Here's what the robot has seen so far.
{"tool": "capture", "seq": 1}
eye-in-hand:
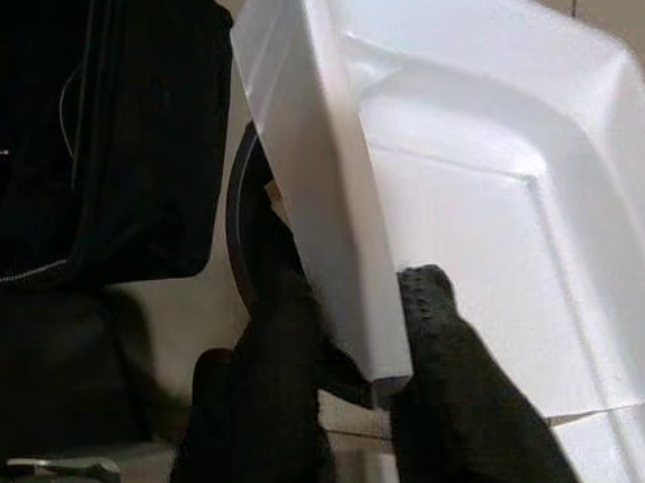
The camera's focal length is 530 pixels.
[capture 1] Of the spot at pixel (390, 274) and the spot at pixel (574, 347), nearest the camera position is the spot at pixel (390, 274).
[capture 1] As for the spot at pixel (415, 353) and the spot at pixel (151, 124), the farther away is the spot at pixel (151, 124).
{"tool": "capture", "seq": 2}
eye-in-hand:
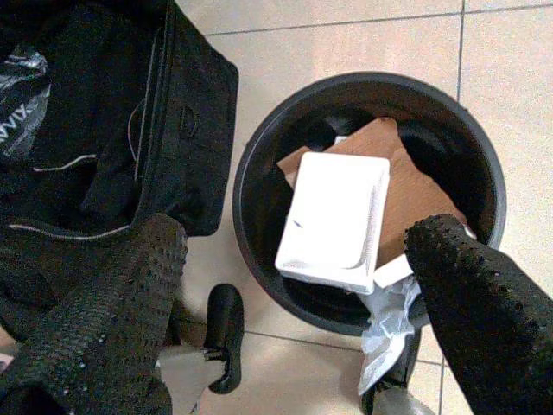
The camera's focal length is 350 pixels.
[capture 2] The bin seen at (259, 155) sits 36.7 cm from the camera.
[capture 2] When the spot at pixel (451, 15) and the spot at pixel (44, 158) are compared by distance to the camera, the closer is the spot at pixel (44, 158).
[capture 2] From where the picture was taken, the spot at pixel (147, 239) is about 7.8 cm away.
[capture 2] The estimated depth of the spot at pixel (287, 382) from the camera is 56.8 cm.
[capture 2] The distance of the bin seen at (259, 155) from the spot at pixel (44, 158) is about 32.9 cm.
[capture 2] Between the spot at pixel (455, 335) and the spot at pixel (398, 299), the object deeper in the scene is the spot at pixel (398, 299).
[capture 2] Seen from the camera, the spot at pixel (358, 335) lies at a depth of 32.8 cm.
